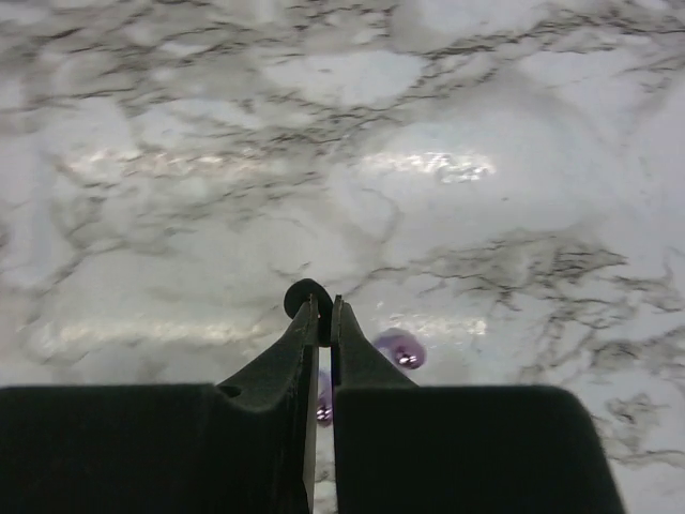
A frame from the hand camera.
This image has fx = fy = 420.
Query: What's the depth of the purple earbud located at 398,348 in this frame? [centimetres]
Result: 21.1 centimetres
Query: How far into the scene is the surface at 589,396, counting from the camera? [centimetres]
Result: 22.8 centimetres
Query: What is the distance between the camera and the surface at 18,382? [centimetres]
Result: 20.7 centimetres
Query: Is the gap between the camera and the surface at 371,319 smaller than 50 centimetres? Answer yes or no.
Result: yes
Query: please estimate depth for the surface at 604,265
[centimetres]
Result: 21.8 centimetres
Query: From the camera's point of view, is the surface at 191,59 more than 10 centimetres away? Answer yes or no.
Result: yes
